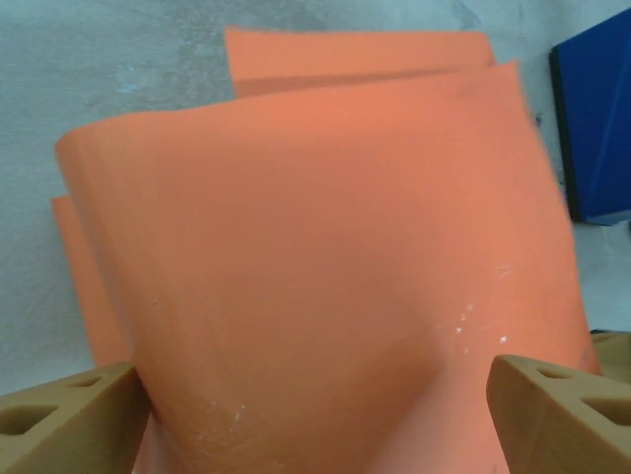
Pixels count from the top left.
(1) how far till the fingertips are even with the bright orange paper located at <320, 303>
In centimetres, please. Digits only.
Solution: 1.5
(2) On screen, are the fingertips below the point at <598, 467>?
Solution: no
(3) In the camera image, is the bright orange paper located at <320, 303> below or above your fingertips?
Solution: above
